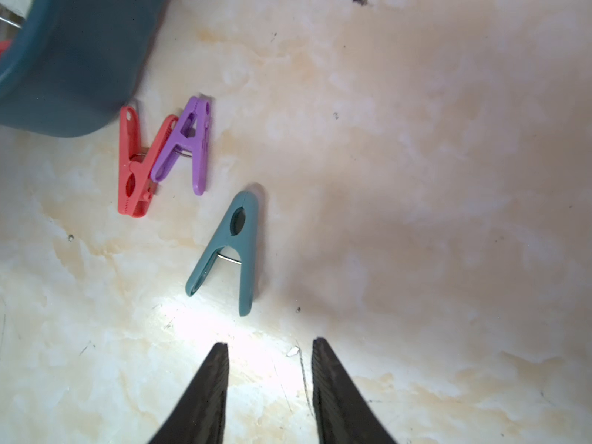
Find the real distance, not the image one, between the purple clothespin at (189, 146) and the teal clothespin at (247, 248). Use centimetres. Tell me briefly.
That's roughly 6.0 centimeters.

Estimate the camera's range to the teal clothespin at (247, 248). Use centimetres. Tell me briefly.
Roughly 12.4 centimeters from the viewpoint.

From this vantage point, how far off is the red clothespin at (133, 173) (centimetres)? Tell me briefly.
Depth: 12.7 centimeters.

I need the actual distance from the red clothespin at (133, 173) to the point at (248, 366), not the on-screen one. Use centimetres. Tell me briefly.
Just about 11.8 centimeters.

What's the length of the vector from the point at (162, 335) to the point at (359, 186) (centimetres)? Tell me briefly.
Looks like 13.6 centimeters.

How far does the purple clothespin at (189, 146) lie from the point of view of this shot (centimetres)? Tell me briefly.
That's 12.7 centimeters.

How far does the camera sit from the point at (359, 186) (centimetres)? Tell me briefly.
Depth: 13.9 centimeters.

